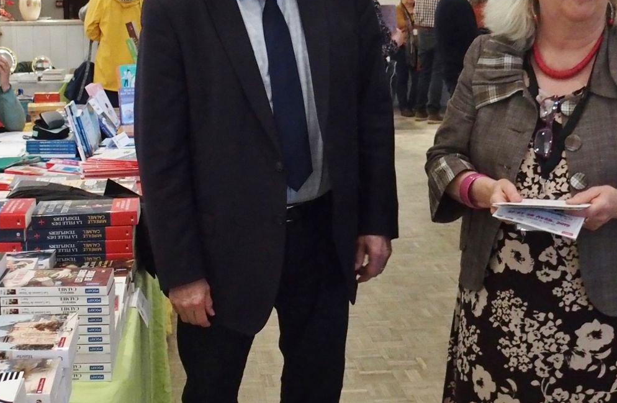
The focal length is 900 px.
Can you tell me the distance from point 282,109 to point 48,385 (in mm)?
835

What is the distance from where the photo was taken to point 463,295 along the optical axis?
6.56ft

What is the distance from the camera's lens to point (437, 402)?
131 inches

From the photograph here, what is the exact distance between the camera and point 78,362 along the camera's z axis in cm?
165

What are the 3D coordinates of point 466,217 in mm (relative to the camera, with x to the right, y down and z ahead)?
(342, 34, 2002)

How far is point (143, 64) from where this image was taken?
6.12 feet

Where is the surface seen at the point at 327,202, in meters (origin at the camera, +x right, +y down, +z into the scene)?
(0.04, 0.00, 2.03)

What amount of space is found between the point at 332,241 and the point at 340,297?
14 centimetres

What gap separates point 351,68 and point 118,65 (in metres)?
4.32

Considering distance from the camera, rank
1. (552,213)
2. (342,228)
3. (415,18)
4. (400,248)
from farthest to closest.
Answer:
(415,18) > (400,248) > (342,228) > (552,213)

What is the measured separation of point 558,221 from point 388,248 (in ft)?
1.69

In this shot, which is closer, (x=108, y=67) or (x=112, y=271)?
(x=112, y=271)

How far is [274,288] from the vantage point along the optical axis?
1941 millimetres

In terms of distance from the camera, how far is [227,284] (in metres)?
1.93

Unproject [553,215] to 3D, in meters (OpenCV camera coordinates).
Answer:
(0.45, 0.02, 1.69)

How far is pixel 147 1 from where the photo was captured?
1882mm

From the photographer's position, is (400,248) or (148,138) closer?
(148,138)

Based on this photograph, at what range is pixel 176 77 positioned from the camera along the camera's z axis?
1.85 metres

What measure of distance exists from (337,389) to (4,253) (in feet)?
2.81

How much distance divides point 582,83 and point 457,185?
1.05 ft

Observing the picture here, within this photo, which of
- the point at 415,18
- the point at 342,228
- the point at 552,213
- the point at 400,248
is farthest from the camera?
the point at 415,18

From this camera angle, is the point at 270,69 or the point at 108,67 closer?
the point at 270,69

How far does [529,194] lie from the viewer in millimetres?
1826
